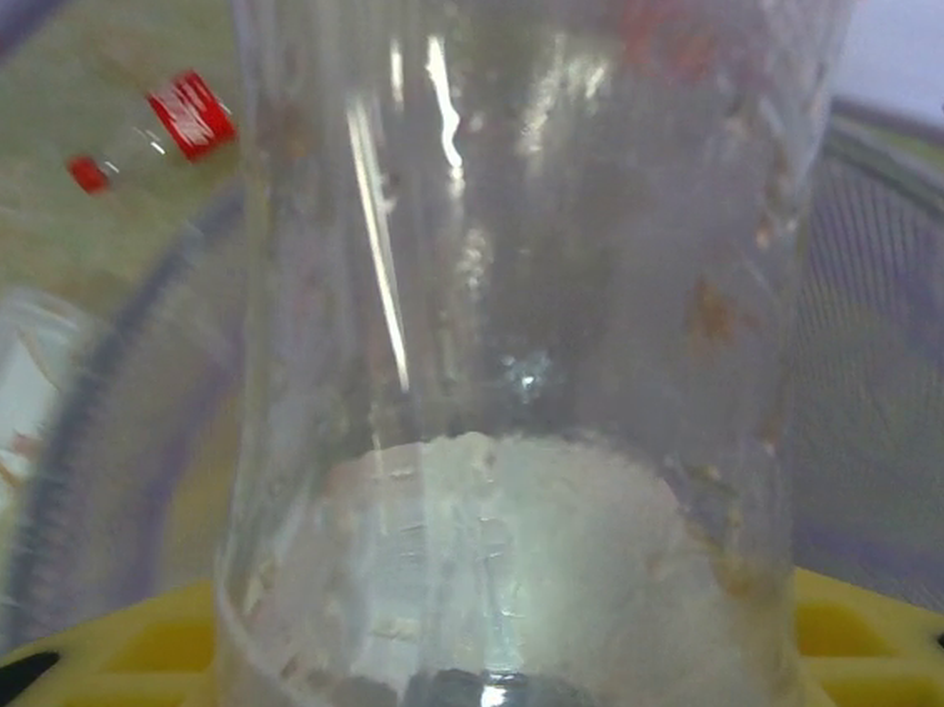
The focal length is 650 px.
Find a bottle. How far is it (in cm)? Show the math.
Position in the image: (182, 124)
Edge pixels: (80, 185), (218, 99)
Size in pixels = sqrt((218 - 80)**2 + (185 - 99)**2) = 163 px
Real size ~ 13.1 cm
Distance from the camera = focal length * real size / size in pixels = 650 * 13.1 / 163 = 52.2 cm
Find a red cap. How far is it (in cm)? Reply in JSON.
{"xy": [85, 170], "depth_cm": 51.7}
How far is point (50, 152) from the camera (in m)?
0.588
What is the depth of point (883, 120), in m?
0.523
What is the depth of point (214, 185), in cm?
55.3
